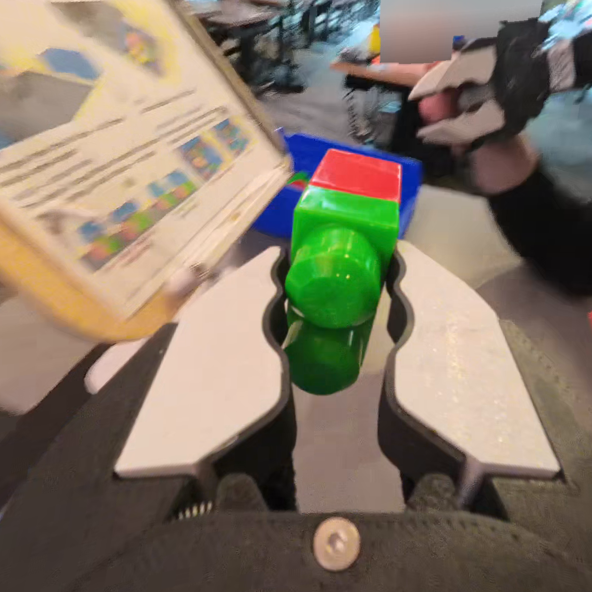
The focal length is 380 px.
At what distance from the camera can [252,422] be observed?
71 mm

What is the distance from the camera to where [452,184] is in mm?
2530

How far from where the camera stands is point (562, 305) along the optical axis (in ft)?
1.799

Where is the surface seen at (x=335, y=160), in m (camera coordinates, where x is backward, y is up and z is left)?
(-0.142, 0.053, -0.016)

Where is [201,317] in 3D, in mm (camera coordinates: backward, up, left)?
(-97, -5, 22)

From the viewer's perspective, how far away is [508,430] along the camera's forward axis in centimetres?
6.4

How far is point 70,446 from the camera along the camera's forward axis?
7.1 centimetres

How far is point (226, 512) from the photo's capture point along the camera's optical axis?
0.186 ft

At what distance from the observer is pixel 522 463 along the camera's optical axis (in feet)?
0.195

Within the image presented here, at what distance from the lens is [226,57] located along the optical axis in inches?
173.37

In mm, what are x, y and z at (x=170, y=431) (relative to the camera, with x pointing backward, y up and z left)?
(-71, -23, 21)

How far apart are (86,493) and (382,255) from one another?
88mm

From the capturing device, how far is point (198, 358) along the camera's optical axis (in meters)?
0.085

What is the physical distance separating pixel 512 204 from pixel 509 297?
0.149 m

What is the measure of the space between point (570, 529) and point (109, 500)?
68 mm
